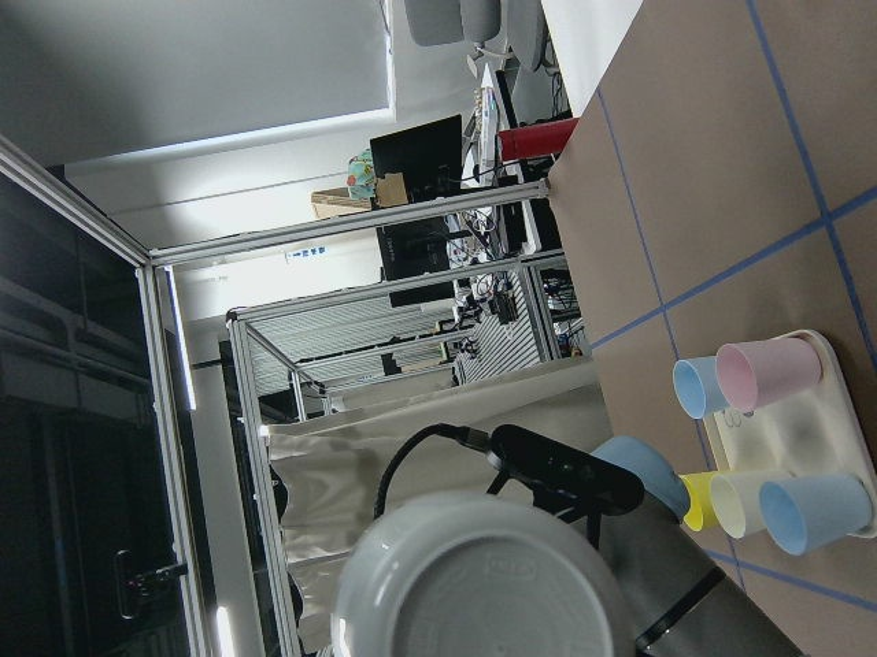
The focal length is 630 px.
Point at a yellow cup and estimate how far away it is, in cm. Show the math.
Pixel: (702, 519)
Endpoints: (697, 472), (703, 527)
Span in pixels = sqrt((703 - 697)**2 + (527 - 472)**2) = 55 px
True span ~ 7.2 cm
Distance = focal length * true span / span in pixels = 630 * 7.2 / 55 = 82.5 cm
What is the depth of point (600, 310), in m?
1.288
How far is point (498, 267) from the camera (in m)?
2.060
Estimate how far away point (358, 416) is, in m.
1.958
